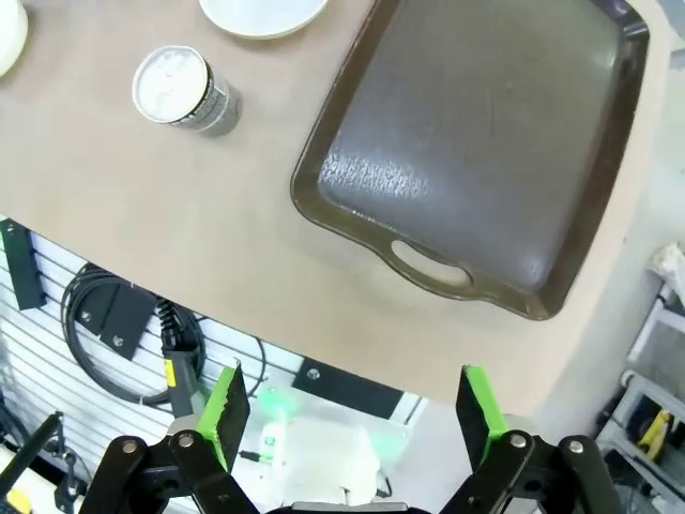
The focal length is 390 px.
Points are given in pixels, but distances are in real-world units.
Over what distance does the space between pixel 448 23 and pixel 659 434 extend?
1.863 meters

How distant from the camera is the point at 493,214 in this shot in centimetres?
34.8

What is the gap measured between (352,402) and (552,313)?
309 millimetres

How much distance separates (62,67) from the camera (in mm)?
292

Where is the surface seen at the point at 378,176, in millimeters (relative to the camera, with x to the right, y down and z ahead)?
(31, -78, 335)

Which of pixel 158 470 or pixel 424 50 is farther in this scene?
pixel 424 50

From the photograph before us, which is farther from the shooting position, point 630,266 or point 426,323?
point 630,266

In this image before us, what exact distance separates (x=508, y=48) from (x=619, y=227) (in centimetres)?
23.2

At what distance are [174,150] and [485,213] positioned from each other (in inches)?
11.57

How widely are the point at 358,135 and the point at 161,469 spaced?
11.80 inches

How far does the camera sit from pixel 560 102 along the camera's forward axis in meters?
0.326

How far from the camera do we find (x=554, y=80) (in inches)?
12.66

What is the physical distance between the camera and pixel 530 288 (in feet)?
1.208

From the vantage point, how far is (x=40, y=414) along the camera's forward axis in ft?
1.739

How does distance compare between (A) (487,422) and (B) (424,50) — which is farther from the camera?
(B) (424,50)

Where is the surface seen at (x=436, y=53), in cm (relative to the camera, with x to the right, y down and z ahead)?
(8.5, -19.3, 31.2)

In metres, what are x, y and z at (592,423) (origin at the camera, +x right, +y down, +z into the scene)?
(1.243, 0.790, 1.547)

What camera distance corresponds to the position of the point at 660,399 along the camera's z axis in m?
1.227

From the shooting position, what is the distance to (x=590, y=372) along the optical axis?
147.4 centimetres

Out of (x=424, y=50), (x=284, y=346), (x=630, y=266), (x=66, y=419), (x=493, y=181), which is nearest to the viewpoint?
(x=424, y=50)

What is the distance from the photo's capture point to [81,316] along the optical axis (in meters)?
0.482

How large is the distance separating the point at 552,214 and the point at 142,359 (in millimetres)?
565

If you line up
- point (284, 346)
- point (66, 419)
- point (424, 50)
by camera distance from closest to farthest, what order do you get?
point (424, 50)
point (284, 346)
point (66, 419)
